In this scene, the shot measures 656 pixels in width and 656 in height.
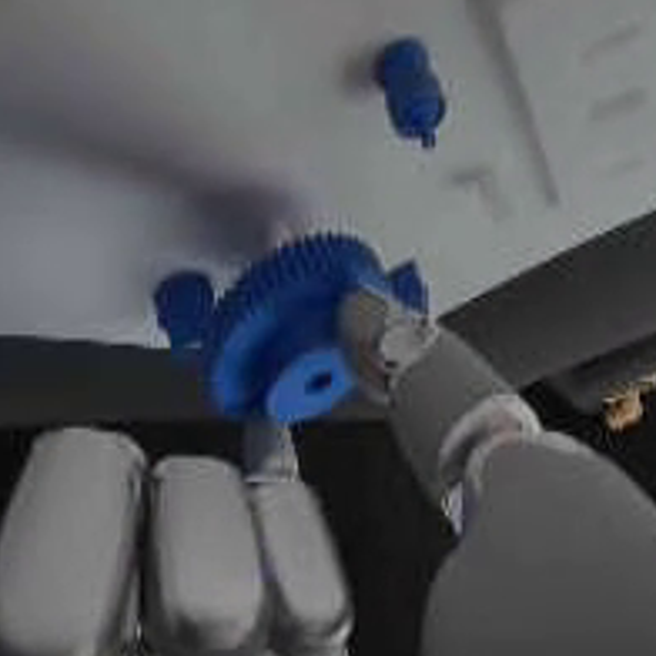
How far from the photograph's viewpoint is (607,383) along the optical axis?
4.210ft

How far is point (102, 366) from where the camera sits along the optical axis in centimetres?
20.4

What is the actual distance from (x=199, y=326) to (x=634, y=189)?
18.9 centimetres

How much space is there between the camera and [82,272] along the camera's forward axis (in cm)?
13.9

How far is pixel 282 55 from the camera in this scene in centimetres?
10.1

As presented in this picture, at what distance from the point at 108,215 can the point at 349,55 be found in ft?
0.237

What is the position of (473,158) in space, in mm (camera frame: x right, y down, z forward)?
(47, -48, 149)

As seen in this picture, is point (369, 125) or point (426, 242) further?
point (426, 242)

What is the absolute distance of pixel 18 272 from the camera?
4.91 inches

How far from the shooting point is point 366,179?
0.485ft

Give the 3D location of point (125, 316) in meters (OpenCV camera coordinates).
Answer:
(-0.078, -0.007, 0.170)

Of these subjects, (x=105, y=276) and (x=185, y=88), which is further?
(x=105, y=276)

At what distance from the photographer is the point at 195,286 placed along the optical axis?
15.9cm

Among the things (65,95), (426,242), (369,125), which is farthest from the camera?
(426,242)

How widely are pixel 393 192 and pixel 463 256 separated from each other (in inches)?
2.70

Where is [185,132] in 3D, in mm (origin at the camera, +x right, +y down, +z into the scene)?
(-35, -40, 111)

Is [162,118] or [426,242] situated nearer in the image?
[162,118]

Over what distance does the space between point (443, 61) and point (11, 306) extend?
141mm

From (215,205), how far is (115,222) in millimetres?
29

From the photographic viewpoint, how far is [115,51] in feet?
0.283

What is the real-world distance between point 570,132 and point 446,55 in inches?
2.24

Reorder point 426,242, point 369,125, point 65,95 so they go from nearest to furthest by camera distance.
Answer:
point 65,95 → point 369,125 → point 426,242

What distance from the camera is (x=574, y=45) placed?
0.106 m
